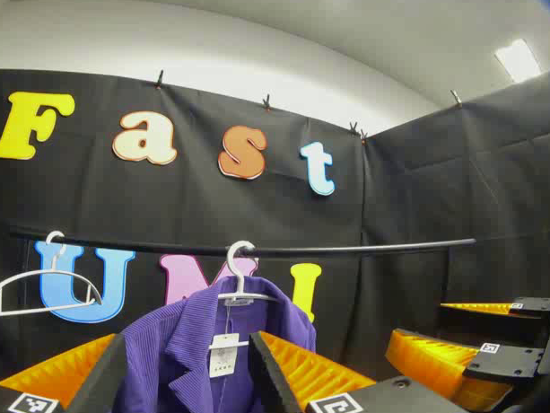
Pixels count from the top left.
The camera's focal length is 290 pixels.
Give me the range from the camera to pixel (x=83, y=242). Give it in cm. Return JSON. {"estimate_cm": 44.9}
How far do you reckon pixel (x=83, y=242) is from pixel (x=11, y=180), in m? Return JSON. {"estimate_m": 0.572}
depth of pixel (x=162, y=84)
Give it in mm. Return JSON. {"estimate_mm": 1035}
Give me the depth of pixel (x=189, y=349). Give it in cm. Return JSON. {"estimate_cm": 33.1}
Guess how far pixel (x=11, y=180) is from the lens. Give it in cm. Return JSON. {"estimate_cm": 64.8}
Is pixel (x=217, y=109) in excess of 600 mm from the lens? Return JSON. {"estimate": true}
